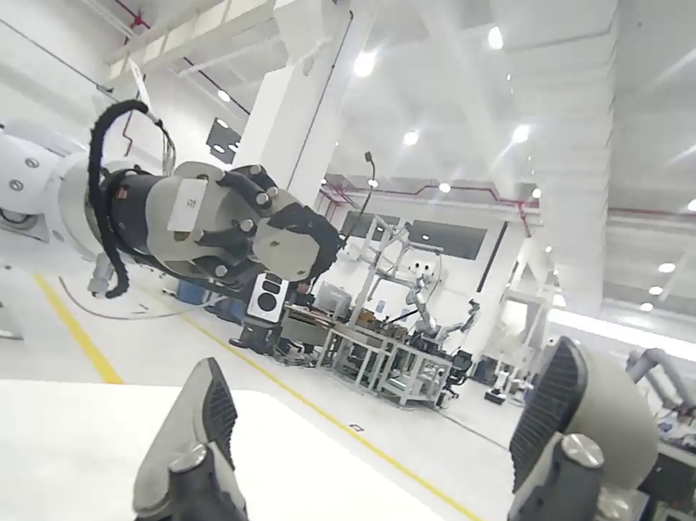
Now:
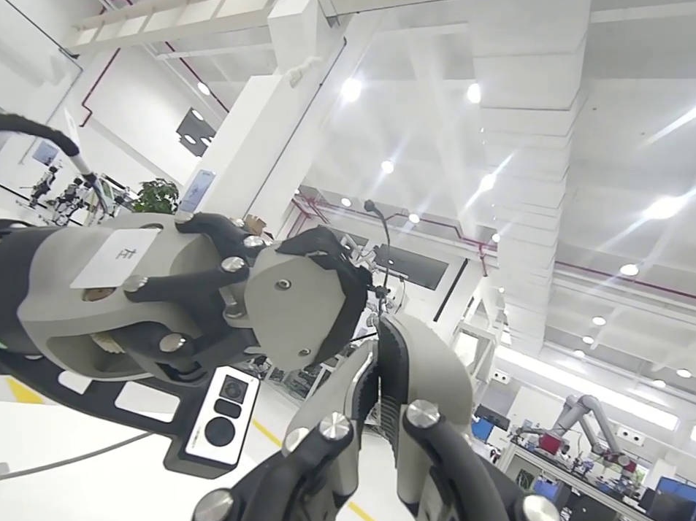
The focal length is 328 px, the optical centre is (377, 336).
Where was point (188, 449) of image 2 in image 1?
moved
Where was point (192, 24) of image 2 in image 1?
[205, 34]
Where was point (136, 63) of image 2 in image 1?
[161, 85]
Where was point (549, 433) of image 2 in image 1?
hidden
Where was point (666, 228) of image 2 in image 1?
out of view
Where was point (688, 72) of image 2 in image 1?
out of view
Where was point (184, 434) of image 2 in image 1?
moved
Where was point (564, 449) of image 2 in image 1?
hidden
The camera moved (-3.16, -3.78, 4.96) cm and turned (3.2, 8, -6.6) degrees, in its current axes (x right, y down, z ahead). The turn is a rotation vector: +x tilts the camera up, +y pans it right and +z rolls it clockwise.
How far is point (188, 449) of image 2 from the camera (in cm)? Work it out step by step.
In image 1: it moved, so can't triangulate
Depth by eye ≈ 18.7 cm
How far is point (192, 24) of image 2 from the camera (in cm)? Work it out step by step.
In image 1: (205, 34)
Lens distortion: small
Without the rotation = (205, 34) rotated by (-3.2, -8, 6.6) degrees = (190, 24)
Disparity in x = 190 − 192 = -2 px, too small to triangulate
Depth by eye ≈ 489.6 cm
